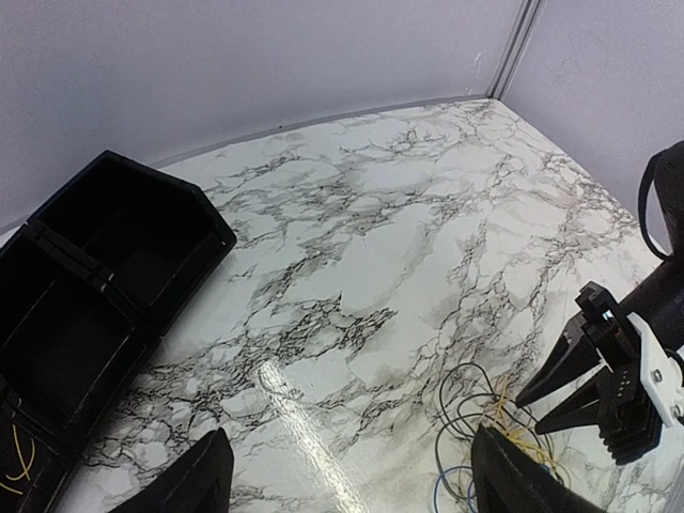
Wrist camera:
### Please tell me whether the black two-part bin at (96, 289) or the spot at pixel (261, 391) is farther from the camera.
The farther one is the spot at pixel (261, 391).

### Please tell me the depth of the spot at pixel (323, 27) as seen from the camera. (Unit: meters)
Maybe 0.434 meters.

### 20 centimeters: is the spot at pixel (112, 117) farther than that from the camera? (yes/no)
yes

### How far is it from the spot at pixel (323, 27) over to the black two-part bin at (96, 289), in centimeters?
Roughly 43.7 centimeters in a straight line.

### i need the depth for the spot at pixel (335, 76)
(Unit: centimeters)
51.4 centimeters from the camera.

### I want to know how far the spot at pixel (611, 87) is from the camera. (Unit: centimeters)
The depth is 52.5 centimeters.

